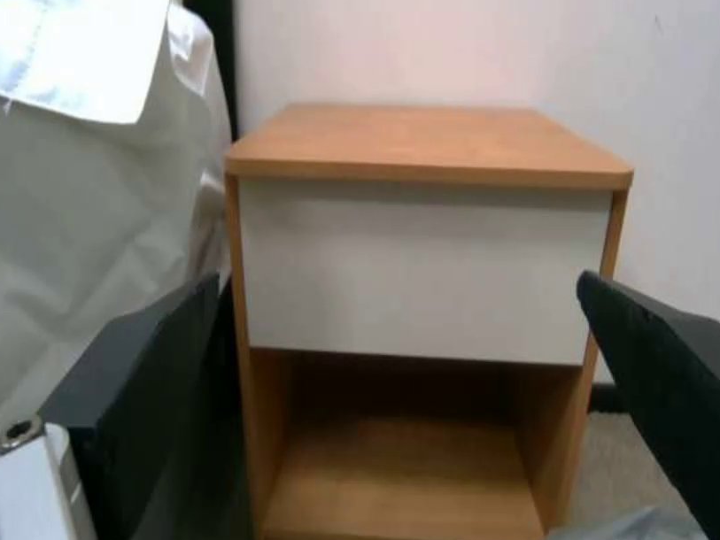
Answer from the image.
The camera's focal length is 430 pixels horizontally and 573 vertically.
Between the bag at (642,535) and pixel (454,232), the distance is 230 mm.
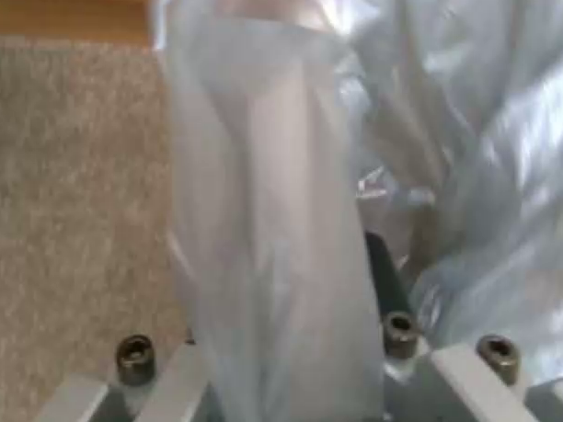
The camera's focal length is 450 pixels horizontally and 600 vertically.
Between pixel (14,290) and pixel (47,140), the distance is 95 mm.
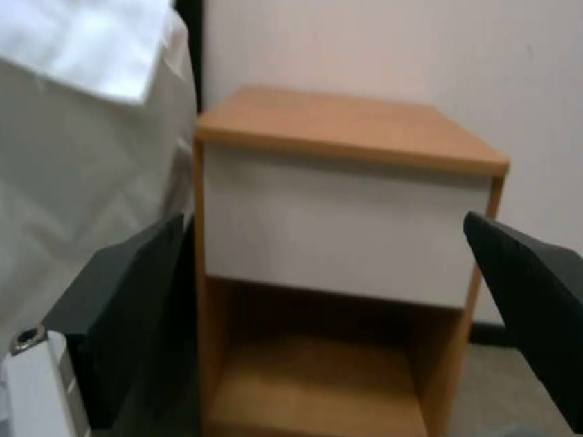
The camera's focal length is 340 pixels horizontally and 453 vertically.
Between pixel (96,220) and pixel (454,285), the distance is 421 mm.
